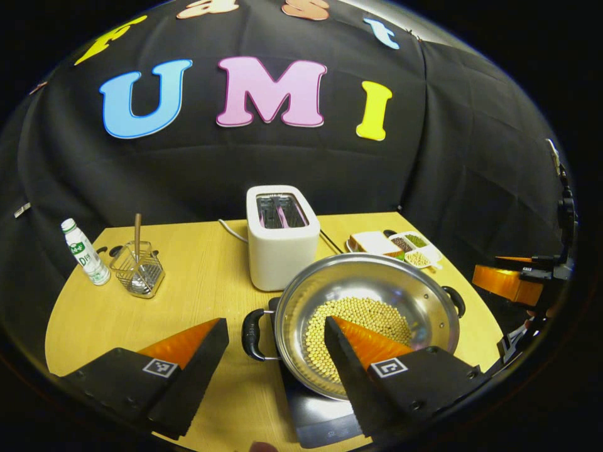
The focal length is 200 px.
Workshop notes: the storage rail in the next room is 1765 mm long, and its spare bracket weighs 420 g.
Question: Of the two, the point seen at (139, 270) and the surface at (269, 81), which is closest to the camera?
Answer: Closer: the point seen at (139, 270)

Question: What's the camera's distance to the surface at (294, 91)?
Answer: Depth: 51.6 cm.

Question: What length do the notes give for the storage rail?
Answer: The notes give the storage rail's length as 1765 mm.

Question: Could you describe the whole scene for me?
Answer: A light wooden table holds a white toaster, a wide metal pan full of small round yellowish pieces, a small wire basket and a white and green bottle. Colourful letters decorate the black backdrop, and gripper fingers with orange parts reach in from the edges.

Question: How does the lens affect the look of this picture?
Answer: Wide fisheye view with dark, curved edges.

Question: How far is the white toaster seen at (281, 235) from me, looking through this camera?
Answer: Estimated at 30.5 cm.

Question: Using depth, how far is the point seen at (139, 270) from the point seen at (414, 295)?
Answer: Roughly 50.5 cm in a straight line.

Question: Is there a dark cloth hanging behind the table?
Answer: Yes, a black cloth hangs behind the table.

